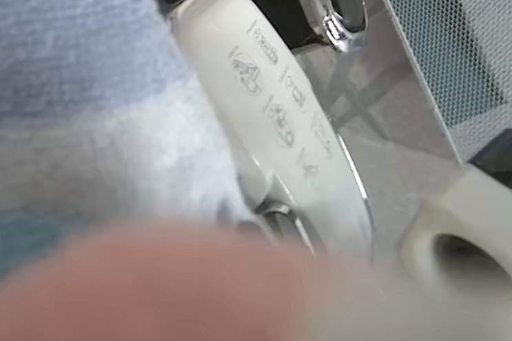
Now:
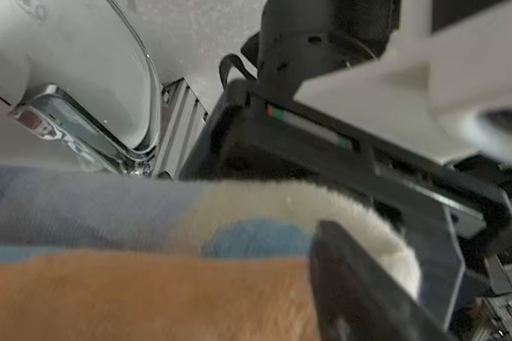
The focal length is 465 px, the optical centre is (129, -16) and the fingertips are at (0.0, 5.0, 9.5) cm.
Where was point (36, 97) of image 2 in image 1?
[271, 210]
